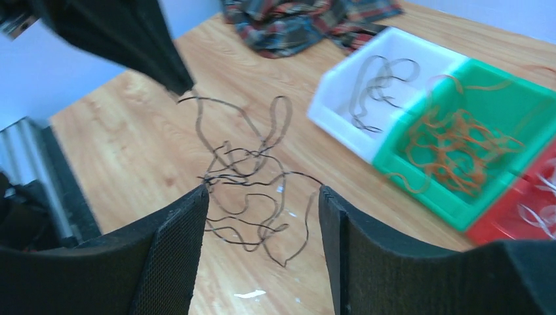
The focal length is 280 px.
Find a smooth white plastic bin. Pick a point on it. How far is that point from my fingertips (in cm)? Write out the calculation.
Where the fingertips would meet: at (264, 193), depth ≈ 14.9 cm
Smooth white plastic bin: at (397, 45), depth ≈ 42.0 cm
Ahead = object depth - fingertip depth = 42.0 - 14.9 = 27.1 cm
Right of the fingertips ≈ 18.8 cm
Down from the fingertips ≈ -18.5 cm
Total distance = √(ahead² + right² + down²) = √(27.1² + 18.8² + (-18.5)²) = 37.8 cm
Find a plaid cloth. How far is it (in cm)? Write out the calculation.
Position in the image: (280, 25)
Edge pixels: (236, 29), (382, 29)
Span in pixels = 382 - 236 = 146 px
True span ≈ 29.1 cm
Depth = focal length · true span / span in pixels = 280 · 29.1 / 146 = 55.8 cm
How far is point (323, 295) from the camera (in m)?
0.306
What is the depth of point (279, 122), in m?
0.458
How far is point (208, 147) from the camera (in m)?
0.457
